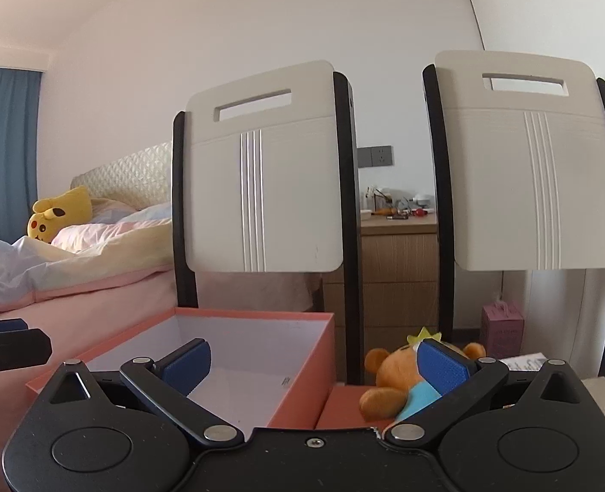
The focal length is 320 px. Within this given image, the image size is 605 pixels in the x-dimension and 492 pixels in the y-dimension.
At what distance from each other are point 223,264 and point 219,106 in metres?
0.28

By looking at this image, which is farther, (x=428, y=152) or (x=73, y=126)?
(x=73, y=126)

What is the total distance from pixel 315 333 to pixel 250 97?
396 mm

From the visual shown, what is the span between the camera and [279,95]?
1.581 feet

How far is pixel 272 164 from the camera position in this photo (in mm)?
483

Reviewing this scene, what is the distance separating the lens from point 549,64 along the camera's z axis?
323mm

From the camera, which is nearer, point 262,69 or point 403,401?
point 403,401

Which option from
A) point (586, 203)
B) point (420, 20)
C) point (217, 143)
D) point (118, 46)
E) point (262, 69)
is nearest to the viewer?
point (586, 203)

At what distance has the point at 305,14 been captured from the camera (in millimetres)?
1221

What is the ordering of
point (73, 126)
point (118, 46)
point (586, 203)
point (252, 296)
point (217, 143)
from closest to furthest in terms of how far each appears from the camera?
point (586, 203) < point (217, 143) < point (252, 296) < point (118, 46) < point (73, 126)

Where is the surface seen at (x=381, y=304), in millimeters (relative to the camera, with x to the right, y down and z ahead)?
(231, 171, 909)

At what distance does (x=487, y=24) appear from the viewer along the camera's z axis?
87.4 centimetres

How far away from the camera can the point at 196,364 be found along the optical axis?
0.385 ft

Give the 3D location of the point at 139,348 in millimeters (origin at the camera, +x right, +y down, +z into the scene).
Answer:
(-263, 158, 443)

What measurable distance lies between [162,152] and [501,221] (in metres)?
1.56

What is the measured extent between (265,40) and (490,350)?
1.62 metres

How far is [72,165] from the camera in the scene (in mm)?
1879

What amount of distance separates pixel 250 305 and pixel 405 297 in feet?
1.45

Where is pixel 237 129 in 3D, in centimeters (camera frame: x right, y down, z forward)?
(-11.0, -19.5, 50.5)

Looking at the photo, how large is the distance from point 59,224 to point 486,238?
4.808 feet

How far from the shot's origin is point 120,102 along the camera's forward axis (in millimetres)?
1645

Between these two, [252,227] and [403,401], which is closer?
[403,401]

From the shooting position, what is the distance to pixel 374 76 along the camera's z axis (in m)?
1.18
